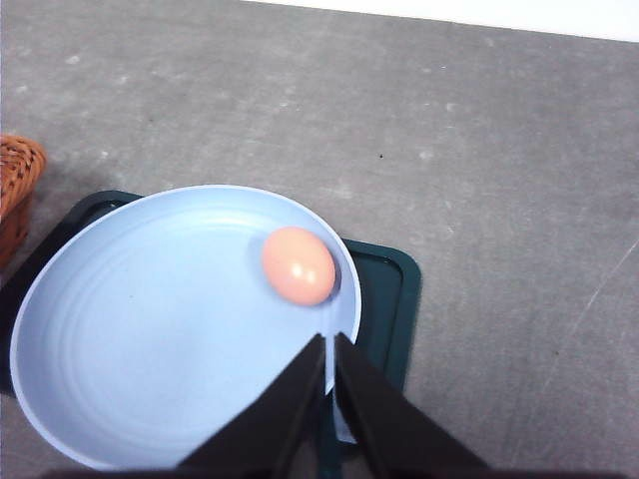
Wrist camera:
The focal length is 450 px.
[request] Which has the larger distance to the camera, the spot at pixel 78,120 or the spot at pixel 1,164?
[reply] The spot at pixel 78,120.
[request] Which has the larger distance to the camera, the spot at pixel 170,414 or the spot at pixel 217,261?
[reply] The spot at pixel 217,261.
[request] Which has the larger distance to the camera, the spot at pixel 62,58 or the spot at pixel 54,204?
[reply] The spot at pixel 62,58.
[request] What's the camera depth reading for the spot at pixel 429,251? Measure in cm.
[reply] 33.5cm.
